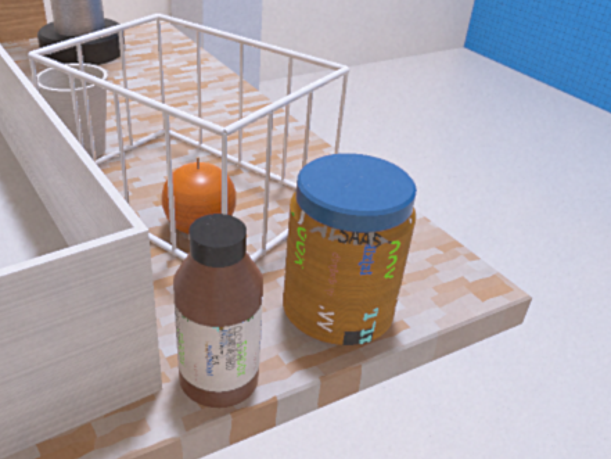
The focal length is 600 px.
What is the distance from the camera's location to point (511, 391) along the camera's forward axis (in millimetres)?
1575

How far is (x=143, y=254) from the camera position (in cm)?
29.7

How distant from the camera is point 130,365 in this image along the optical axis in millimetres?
333

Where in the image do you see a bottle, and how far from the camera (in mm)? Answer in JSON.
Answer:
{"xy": [218, 314], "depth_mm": 310}

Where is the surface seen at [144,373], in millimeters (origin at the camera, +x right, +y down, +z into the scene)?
(-95, 84, 344)

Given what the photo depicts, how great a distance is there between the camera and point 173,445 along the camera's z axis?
336 mm

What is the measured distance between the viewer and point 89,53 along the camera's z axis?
76.4 centimetres

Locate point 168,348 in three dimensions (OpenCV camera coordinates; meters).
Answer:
(-0.091, 0.078, 0.388)

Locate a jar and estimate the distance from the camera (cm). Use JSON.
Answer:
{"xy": [348, 247], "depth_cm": 35.3}

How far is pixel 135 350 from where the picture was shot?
12.95 inches

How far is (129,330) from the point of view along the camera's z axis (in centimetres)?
31.9

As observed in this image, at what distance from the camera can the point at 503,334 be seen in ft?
5.704
